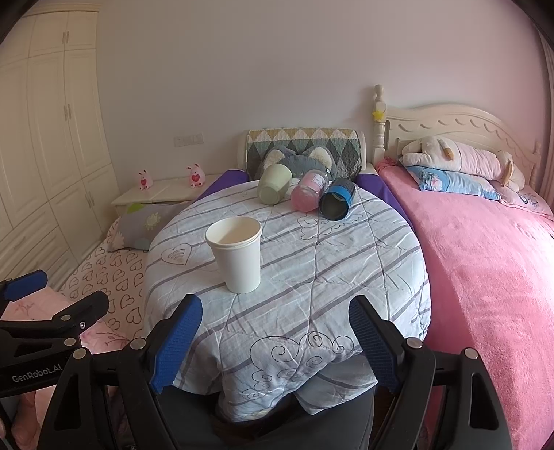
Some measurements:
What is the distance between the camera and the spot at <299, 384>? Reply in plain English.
Maybe 0.25 meters.

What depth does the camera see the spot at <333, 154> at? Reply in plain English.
Close to 1.19 meters.

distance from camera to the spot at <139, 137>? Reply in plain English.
I'd say 1.54 meters.

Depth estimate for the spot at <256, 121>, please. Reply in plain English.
Roughly 1.37 meters.

